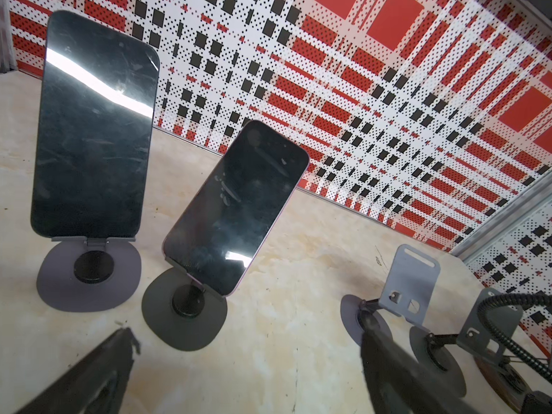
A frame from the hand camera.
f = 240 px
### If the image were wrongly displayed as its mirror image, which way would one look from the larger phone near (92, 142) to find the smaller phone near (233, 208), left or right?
Left

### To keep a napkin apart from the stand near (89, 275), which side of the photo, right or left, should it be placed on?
Right

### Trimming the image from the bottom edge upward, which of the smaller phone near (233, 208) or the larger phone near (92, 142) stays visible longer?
The larger phone

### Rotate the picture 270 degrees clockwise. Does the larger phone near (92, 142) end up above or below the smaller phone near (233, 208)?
Below

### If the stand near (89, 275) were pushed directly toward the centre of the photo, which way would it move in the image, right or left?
Right

